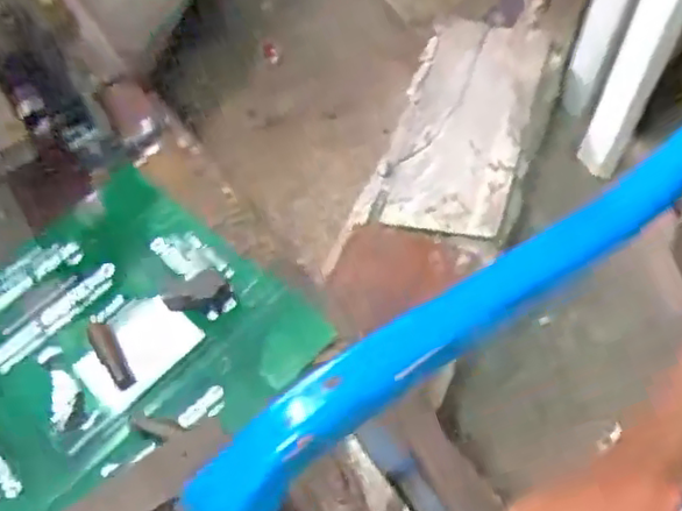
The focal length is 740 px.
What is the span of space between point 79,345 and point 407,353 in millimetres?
346

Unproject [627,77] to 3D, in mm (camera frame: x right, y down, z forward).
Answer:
(576, -356, 1468)

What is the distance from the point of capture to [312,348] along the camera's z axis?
0.615 metres

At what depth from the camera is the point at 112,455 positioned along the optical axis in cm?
56.8

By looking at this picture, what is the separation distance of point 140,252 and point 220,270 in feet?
0.287

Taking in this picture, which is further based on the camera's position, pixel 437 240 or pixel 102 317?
pixel 437 240

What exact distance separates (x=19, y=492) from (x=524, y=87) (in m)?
1.321

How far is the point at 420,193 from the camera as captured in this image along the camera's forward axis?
59.83 inches

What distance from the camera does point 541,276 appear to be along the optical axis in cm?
42.3

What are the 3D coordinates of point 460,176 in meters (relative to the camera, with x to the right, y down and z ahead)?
(0.251, -0.165, 1.544)

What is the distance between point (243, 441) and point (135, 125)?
47.8 cm

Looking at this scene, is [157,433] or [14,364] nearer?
[157,433]

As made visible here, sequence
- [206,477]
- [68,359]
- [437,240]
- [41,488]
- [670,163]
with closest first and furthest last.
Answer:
[206,477] → [670,163] → [41,488] → [68,359] → [437,240]

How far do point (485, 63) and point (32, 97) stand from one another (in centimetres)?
116.7

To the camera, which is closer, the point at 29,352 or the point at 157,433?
the point at 157,433

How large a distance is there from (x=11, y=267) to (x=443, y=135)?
1082 millimetres

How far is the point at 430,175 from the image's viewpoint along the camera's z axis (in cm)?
154.0

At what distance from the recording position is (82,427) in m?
0.587

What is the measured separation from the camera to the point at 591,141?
1.511 m

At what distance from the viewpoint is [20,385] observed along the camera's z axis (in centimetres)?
62.3

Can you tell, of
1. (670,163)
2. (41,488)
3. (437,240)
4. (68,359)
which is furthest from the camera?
(437,240)

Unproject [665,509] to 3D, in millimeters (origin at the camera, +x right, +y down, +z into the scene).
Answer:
(172, 135, 377)

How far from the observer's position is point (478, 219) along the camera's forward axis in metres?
1.437
